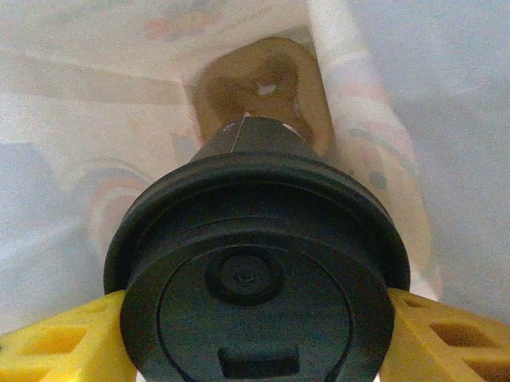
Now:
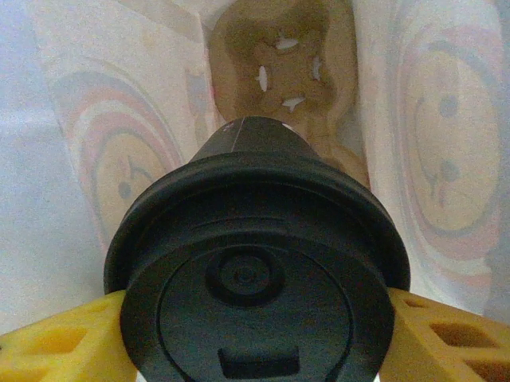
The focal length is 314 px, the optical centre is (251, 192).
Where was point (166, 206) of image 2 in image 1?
on the gripper
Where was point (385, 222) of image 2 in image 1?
on the gripper
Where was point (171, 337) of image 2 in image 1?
on the gripper
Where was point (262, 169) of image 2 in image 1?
moved
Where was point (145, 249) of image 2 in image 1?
on the gripper
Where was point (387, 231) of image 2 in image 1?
on the gripper
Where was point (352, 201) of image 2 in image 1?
on the gripper
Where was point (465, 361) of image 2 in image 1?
on the gripper
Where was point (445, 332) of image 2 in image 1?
on the gripper
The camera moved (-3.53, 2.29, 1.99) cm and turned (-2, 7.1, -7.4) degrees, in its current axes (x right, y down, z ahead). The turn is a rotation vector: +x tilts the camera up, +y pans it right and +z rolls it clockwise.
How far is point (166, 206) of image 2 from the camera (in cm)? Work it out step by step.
Same point in image 1: it moves with the camera, so can't triangulate
Estimated depth ≈ 7.6 cm
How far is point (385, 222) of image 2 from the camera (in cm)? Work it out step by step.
Same point in image 1: it moves with the camera, so can't triangulate
Estimated depth ≈ 7.8 cm
